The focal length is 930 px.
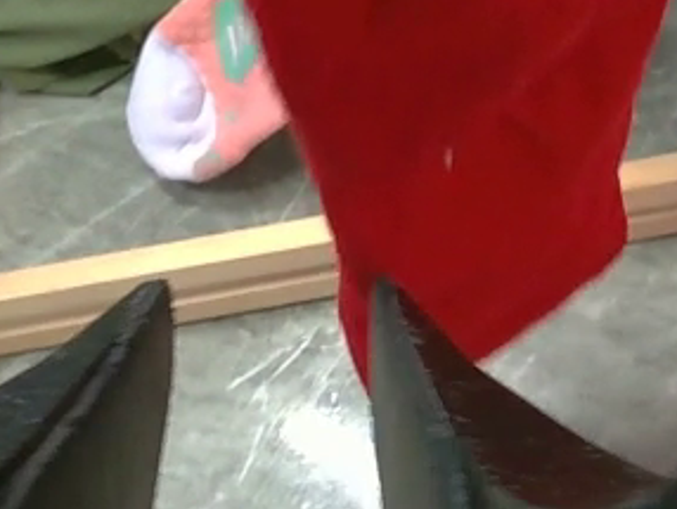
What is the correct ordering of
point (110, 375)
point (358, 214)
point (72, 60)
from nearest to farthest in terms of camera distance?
point (110, 375) < point (358, 214) < point (72, 60)

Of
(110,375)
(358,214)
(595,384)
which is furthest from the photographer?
(595,384)

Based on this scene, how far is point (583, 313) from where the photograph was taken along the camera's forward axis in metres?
0.33

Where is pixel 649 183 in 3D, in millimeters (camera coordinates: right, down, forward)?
(102, -24, 309)

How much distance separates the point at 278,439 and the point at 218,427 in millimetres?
23

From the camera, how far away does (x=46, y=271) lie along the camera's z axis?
334 mm

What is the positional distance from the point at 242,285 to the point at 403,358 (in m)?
0.23

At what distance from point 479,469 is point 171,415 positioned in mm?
279

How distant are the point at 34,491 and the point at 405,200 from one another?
93 millimetres

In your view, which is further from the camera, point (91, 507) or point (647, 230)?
point (647, 230)

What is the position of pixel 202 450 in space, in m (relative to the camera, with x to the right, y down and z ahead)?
(-0.049, 0.070, 0.336)

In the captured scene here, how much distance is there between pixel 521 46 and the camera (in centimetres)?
14.4

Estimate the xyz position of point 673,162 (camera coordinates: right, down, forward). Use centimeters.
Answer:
(11.1, -3.1, 31.2)

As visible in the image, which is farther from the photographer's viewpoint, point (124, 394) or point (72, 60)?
point (72, 60)

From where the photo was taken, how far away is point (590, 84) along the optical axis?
0.16m

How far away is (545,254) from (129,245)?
22.9cm

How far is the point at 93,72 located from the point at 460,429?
367 mm

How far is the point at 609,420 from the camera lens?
1.030 feet

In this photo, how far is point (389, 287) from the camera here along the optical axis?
5.58 inches

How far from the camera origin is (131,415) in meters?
0.11

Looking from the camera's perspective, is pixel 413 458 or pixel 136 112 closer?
pixel 413 458

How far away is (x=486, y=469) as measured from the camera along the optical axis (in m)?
0.08

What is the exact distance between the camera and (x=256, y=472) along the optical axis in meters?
0.33
